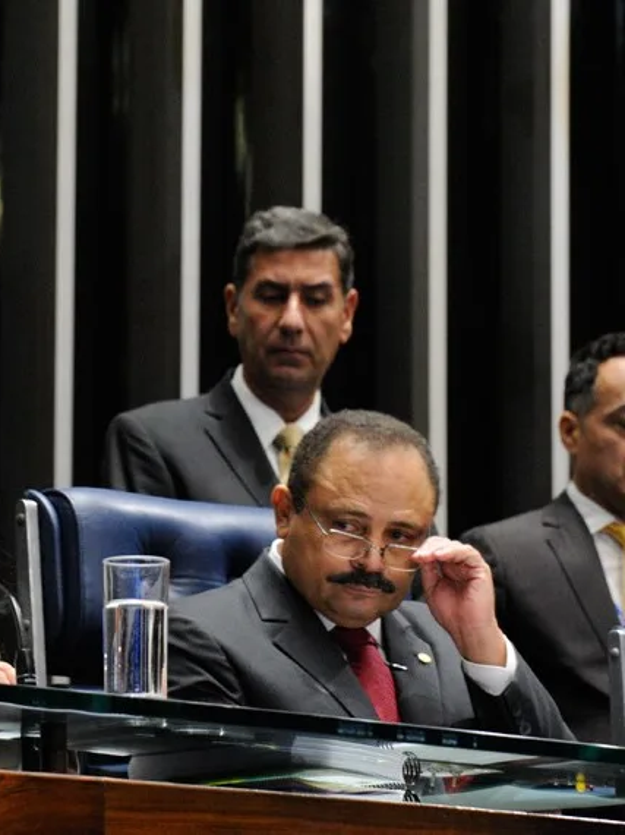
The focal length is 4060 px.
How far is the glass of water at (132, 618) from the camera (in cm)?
407.4
